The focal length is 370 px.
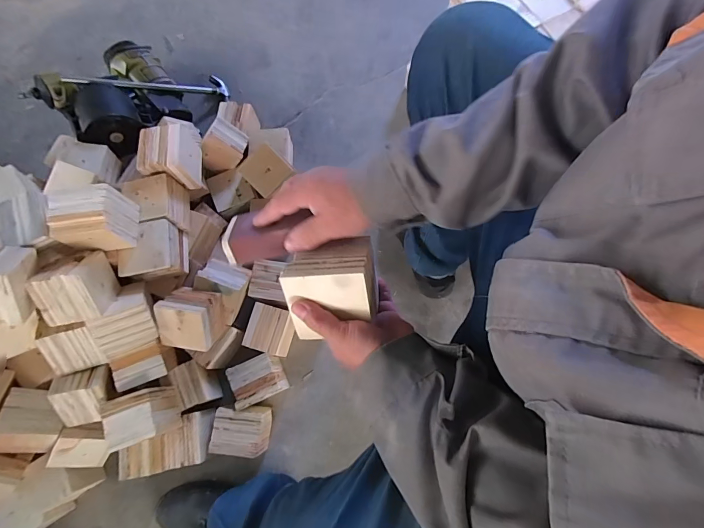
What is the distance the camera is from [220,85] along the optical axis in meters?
1.031

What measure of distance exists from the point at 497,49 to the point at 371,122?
571 millimetres

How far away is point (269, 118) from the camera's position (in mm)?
1011

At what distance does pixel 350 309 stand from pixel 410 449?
0.149 m

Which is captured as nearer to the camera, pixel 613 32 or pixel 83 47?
pixel 613 32

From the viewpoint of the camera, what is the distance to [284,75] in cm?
104.0

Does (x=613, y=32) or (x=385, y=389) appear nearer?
(x=613, y=32)

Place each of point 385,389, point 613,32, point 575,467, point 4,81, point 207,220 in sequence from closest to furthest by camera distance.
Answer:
point 575,467 < point 613,32 < point 385,389 < point 207,220 < point 4,81

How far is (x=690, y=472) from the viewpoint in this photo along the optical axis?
13.6 cm

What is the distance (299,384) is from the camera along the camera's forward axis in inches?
32.86

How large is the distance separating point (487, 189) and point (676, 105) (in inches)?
6.63

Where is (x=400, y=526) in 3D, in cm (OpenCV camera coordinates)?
(4.2, 22.9, 32.4)

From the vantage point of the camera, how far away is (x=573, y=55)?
27.9 cm

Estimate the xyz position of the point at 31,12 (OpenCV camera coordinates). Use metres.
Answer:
(-0.983, -0.771, 1.133)

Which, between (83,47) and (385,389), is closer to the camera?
(385,389)

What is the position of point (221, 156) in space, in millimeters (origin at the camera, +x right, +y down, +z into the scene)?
(-304, -251, 862)

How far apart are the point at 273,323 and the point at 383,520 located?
1.664ft

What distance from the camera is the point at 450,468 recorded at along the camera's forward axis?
29.6 centimetres

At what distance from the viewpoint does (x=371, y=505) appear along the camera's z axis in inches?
13.29

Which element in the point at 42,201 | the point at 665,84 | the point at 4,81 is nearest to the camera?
the point at 665,84

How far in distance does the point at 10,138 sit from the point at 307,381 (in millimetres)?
1092

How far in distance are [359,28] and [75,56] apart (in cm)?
87.6

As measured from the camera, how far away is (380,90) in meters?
1.023
